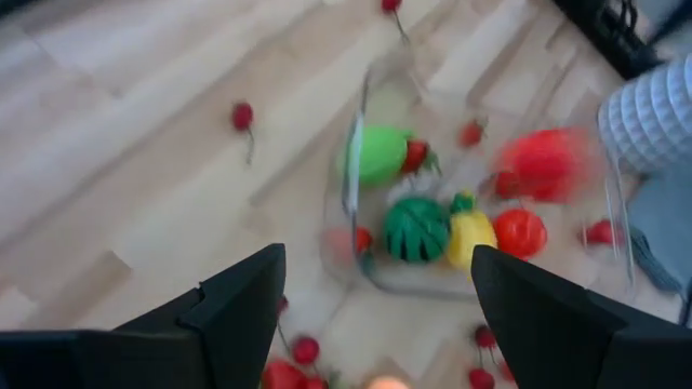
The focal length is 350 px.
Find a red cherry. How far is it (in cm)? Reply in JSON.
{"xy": [306, 346], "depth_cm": 28.1}
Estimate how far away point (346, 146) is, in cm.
34.6
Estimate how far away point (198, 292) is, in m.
0.072
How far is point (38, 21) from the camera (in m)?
0.275
